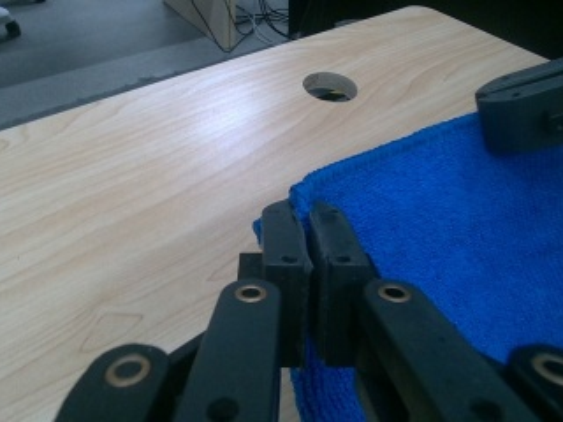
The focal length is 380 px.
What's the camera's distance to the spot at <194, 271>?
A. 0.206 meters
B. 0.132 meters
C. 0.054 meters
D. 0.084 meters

A.

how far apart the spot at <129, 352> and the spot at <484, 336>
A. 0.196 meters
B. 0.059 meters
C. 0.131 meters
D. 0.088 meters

C.

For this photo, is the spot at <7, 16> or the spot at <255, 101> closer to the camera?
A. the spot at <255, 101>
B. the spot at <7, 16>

A.

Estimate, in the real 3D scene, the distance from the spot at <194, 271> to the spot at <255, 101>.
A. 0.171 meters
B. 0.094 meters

A.

